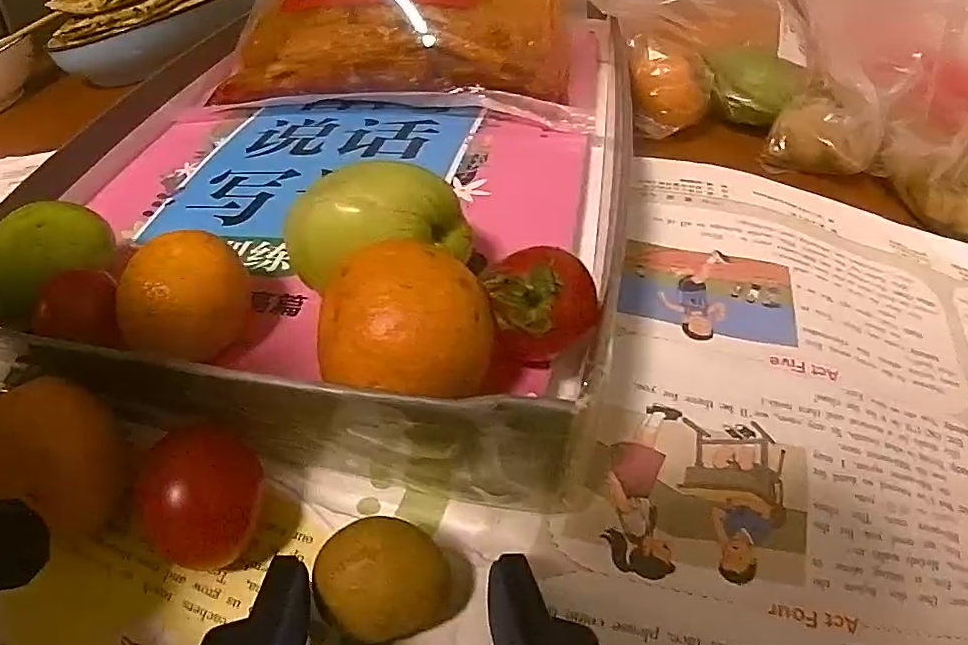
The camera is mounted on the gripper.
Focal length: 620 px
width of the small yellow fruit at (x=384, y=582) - 2.6cm
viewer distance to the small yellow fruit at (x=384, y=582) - 11.3cm
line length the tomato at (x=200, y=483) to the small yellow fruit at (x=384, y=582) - 4.4cm
